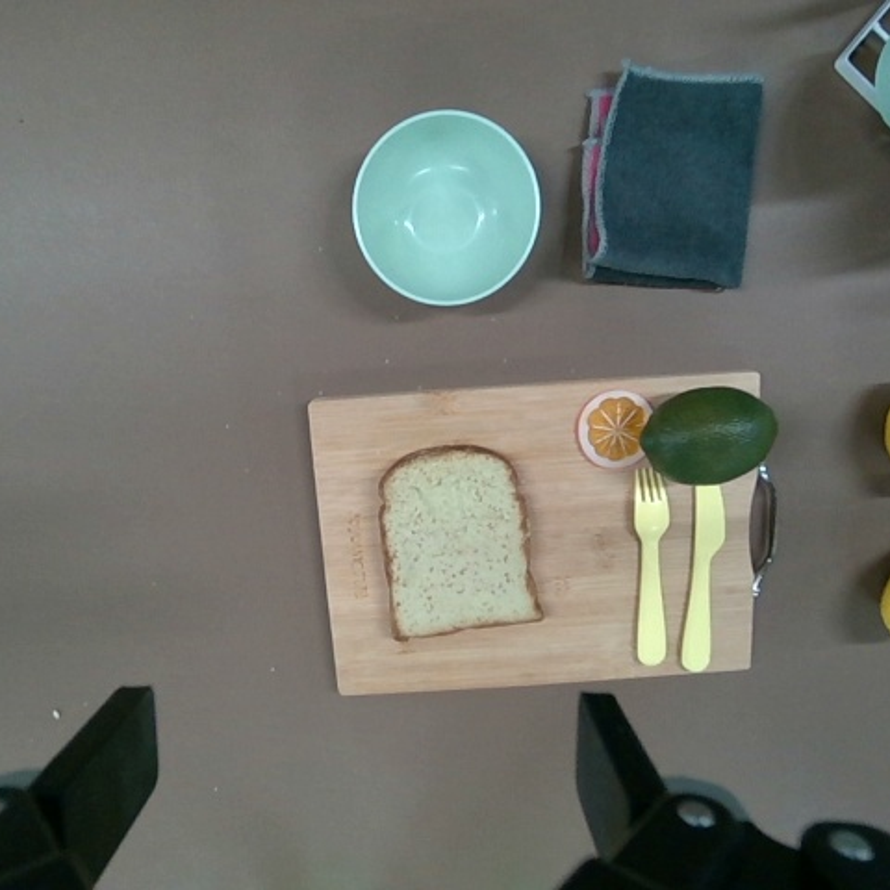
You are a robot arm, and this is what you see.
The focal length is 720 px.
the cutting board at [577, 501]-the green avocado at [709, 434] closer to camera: green avocado
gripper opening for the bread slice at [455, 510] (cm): 10.9
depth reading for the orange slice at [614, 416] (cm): 52.0
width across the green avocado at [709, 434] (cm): 8.4
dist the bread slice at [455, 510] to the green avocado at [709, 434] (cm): 18.5
